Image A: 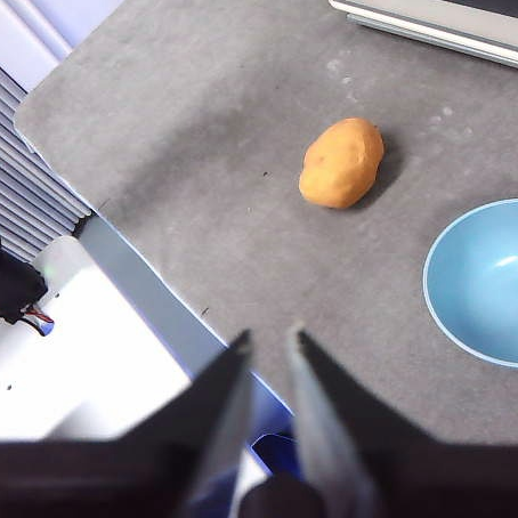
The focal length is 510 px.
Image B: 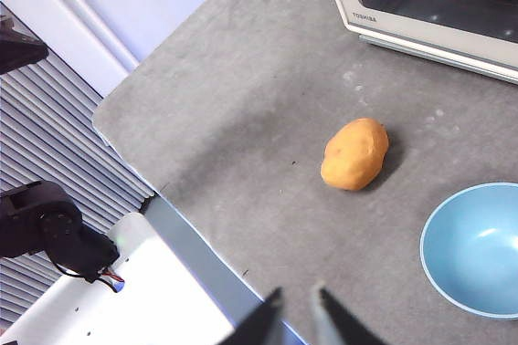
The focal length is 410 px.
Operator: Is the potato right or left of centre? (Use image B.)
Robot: Right
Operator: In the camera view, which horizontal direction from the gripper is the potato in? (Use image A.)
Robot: Right
